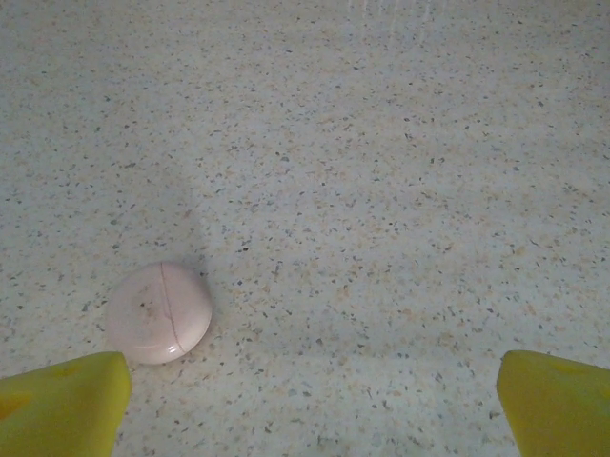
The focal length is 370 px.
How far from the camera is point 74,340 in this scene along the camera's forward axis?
18.4 cm

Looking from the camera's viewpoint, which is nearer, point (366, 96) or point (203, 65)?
point (366, 96)

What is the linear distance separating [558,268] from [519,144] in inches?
3.57

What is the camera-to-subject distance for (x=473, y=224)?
213 millimetres

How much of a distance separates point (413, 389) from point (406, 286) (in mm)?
51

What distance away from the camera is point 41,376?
7.6 centimetres

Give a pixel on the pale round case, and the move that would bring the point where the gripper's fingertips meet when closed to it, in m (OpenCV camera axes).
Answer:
(157, 312), offset (-0.069, 0.002, 0.075)

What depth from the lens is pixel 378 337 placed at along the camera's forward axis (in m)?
0.181

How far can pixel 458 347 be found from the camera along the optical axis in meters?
0.177

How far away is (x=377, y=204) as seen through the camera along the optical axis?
0.728 feet

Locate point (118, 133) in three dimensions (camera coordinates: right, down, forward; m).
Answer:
(-0.131, -0.069, 0.258)

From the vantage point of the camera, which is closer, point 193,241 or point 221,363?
point 221,363

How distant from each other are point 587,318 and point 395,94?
0.608ft

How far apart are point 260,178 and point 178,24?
0.198 meters

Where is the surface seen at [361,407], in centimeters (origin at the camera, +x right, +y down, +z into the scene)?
(2.5, 7.8, 16.5)

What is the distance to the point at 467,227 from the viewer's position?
8.35 inches

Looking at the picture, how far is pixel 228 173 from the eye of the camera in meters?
0.237

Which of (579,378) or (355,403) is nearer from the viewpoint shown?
(579,378)
